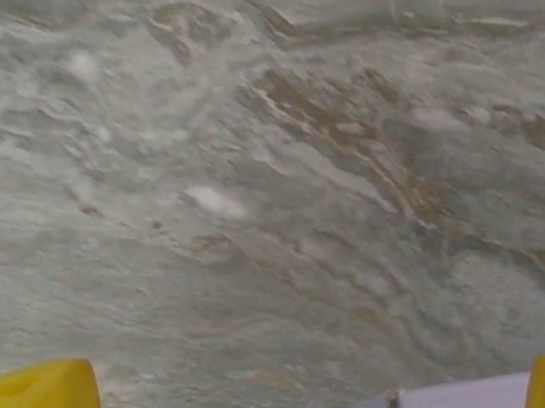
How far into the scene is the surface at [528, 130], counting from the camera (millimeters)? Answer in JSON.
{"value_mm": 406}
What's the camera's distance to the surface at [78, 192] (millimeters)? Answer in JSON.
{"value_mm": 321}
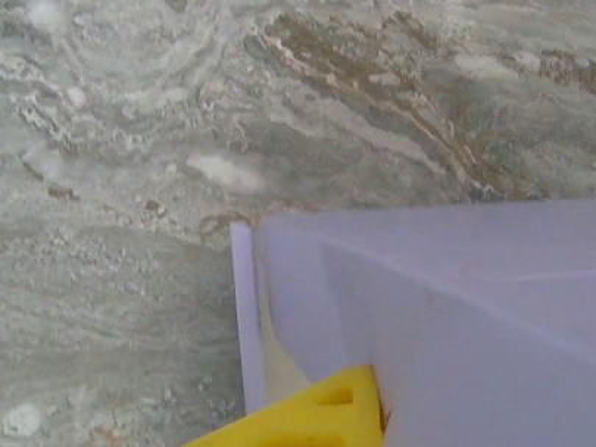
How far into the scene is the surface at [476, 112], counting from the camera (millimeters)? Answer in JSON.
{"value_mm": 292}
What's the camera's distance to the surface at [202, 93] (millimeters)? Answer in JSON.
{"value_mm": 266}
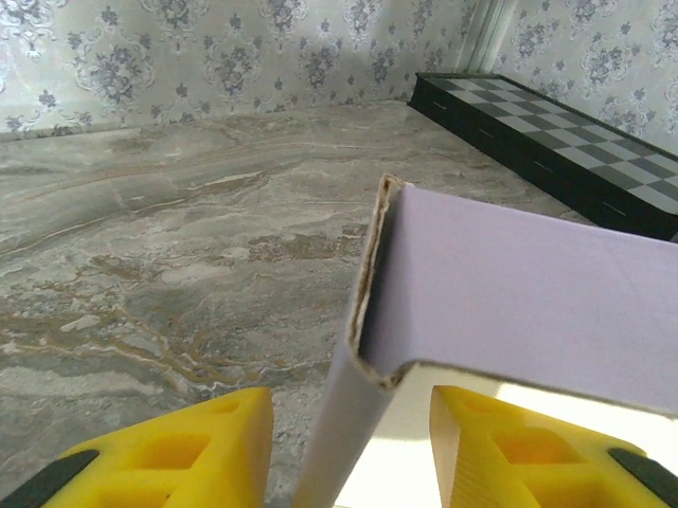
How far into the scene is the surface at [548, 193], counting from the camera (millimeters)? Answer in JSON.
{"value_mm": 427}
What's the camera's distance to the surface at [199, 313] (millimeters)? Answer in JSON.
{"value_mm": 222}
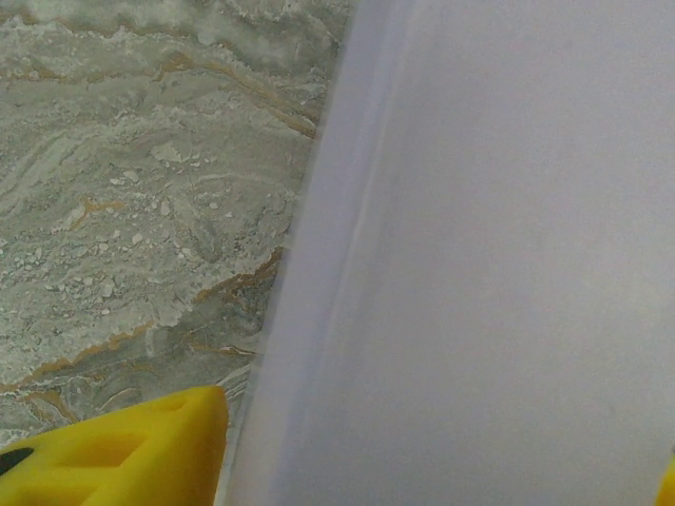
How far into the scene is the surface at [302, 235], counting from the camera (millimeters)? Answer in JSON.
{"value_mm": 167}
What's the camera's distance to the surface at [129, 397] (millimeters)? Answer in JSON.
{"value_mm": 166}
